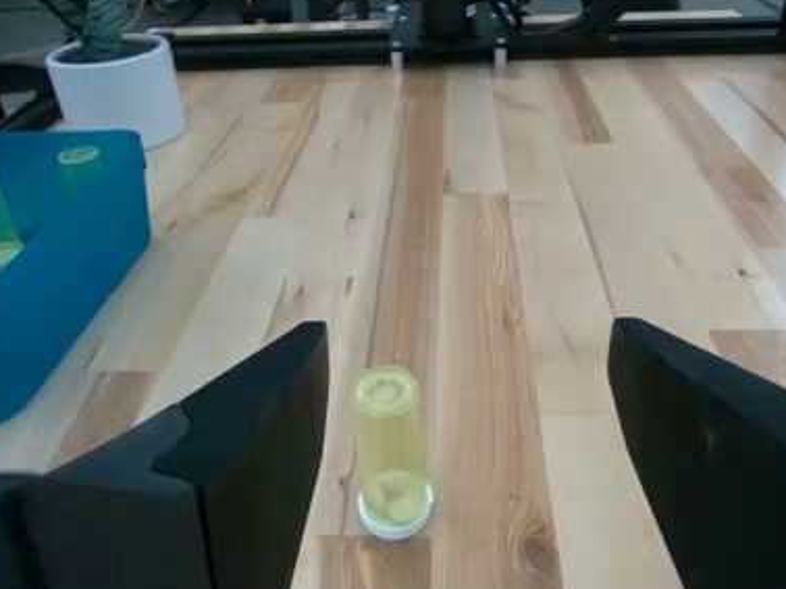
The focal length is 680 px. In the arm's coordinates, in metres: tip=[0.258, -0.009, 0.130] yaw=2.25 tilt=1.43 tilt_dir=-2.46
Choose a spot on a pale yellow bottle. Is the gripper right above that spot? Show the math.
Pale yellow bottle: at (387, 452)
Where the gripper would land: below the picture
Gap right in the picture ≈ -0.022 m
Gap up in the picture ≈ 0.076 m
Picture right, in the arm's axes = (cos(yaw), sin(yaw)) = (cos(2.25), sin(2.25)) = (-0.628, 0.778)
Picture up, in the arm's axes = (-sin(yaw), cos(yaw)) = (-0.778, -0.628)
Move = gap right × picture right + gap up × picture up = -0.022 × (-0.628, 0.778) + 0.076 × (-0.778, -0.628) = (-0.045, -0.065) m
Target = tip + move = (0.258, -0.009) + (-0.045, -0.065) = (0.213, -0.074) m
Length of the move = √((-0.045)² + (-0.065)²) = 0.079 m
Lined up (within 0.02 m)? 0.079 ≥ 0.02, so no
